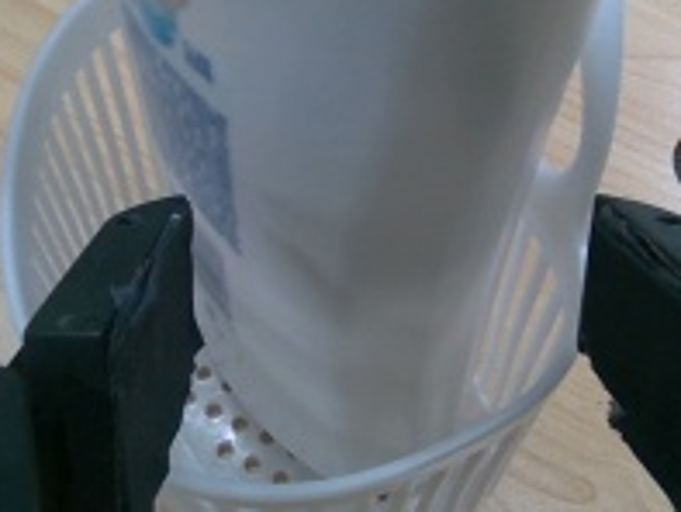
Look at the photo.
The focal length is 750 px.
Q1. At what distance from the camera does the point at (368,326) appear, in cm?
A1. 13.0

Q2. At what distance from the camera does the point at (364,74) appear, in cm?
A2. 9.0

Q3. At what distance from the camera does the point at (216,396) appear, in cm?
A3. 20.6

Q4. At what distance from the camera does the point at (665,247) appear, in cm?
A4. 8.6

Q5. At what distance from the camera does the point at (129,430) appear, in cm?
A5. 7.3

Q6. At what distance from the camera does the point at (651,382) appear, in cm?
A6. 8.5

